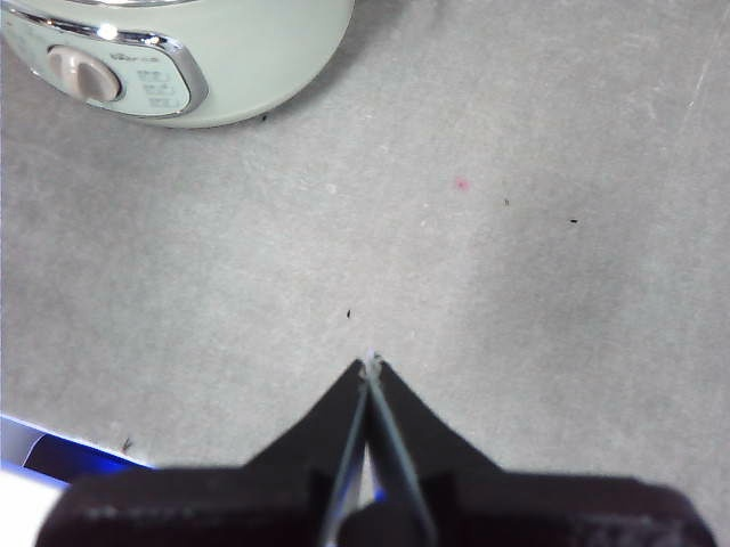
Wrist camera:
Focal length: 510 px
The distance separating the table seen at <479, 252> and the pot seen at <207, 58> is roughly 22.3 cm.
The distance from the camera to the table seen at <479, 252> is 38.3 cm.
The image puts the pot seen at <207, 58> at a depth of 30.1 cm.
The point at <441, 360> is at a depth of 36.0 cm.
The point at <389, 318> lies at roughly 36.5 cm from the camera.
